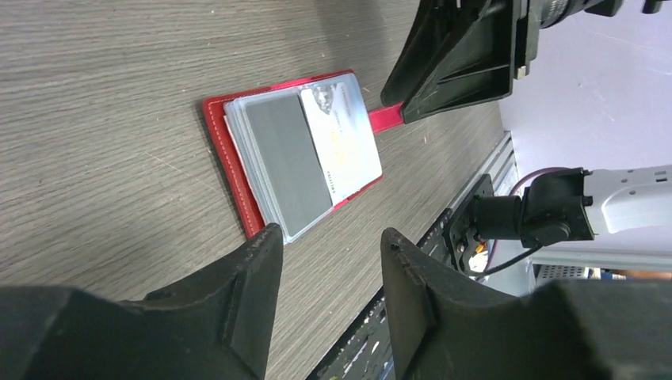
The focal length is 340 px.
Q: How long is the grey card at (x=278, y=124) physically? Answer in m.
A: 0.084 metres
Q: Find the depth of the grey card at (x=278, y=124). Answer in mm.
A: 218 millimetres
